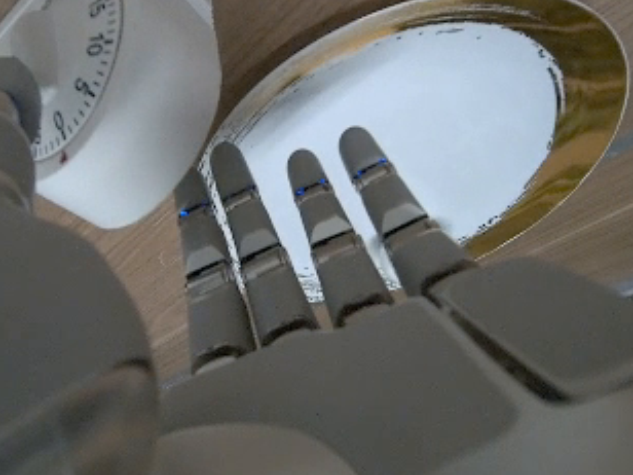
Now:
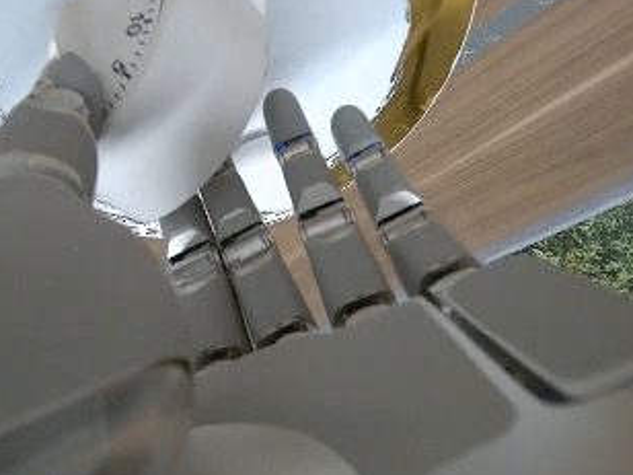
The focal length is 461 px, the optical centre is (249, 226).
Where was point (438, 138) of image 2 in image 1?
[550, 221]
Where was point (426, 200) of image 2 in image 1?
hidden
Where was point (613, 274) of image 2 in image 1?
out of view
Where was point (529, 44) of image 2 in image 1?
out of view
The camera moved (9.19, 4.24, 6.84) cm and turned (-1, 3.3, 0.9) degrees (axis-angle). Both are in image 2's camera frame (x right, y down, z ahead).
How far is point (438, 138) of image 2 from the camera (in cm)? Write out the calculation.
In image 1: (550, 221)
Lens distortion: small, but non-square pixels can throw off triangulation
Depth by eye ≈ 32.3 cm
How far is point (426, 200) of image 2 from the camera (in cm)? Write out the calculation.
In image 1: hidden, so can't triangulate
Depth by eye ≈ 38.5 cm
